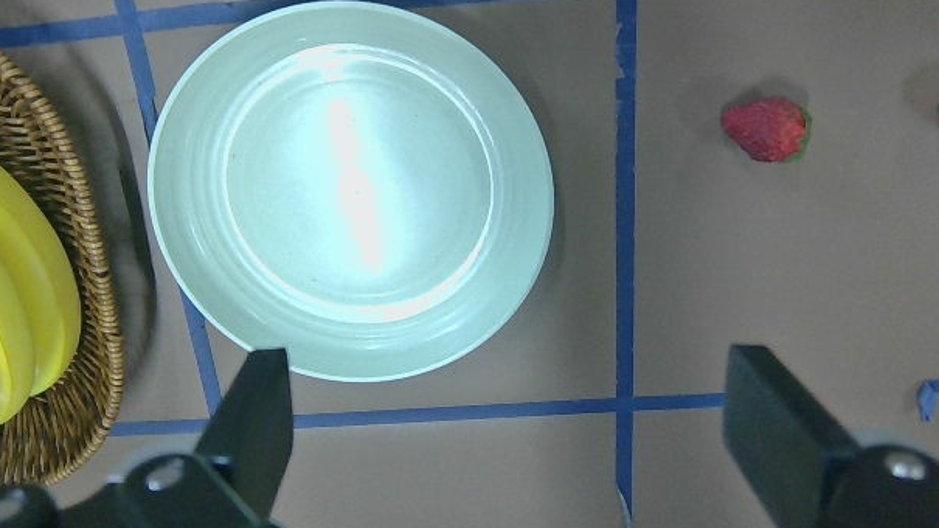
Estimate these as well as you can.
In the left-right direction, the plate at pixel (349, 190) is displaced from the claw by 7 cm to the left.
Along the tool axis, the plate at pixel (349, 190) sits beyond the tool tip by 21 cm.
